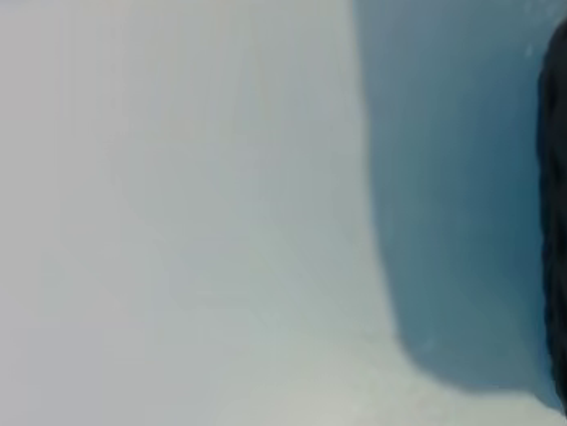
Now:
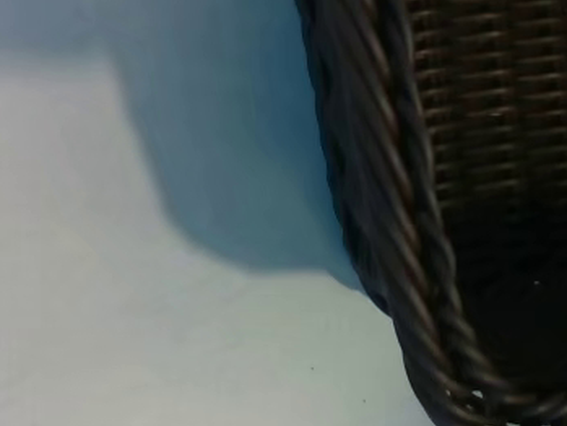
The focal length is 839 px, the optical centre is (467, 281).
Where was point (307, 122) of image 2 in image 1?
[531, 260]
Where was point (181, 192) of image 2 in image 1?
[414, 327]
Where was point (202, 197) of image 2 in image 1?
[431, 330]
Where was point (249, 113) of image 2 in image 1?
[481, 254]
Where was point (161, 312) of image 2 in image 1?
out of view
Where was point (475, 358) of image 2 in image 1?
out of view
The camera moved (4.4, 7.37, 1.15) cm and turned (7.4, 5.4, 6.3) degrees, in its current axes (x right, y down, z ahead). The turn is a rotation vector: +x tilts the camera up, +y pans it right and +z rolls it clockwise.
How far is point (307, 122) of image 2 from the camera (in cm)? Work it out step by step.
In image 1: (531, 260)
Lens distortion: small
With the camera's turn undone = (531, 260) rotated by (-7.4, -5.4, -6.3) degrees = (455, 366)
Shift in y = 366 - 122 = 244 px
Pixels from centre = 366 - 281 = 85 px
Depth = (focal length * move down - pixels from centre * move ahead) / shift = (839 * 7.37 - 85 * 1.15) / 244 = (6183.43 - 97.75) / 244 = 6085.68 / 244 = 24.9 cm
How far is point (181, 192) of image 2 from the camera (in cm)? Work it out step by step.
In image 1: (414, 327)
Lens distortion: small
With the camera's turn undone = (414, 327) rotated by (-7.4, -5.4, -6.3) degrees = (344, 448)
Shift in y = 448 - 192 = 256 px
Pixels from centre = 448 - 281 = 167 px
Depth = (focal length * move down - pixels from centre * move ahead) / shift = (839 * 7.37 - 167 * 1.15) / 256 = (6183.43 - 192.05) / 256 = 5991.38 / 256 = 23.4 cm
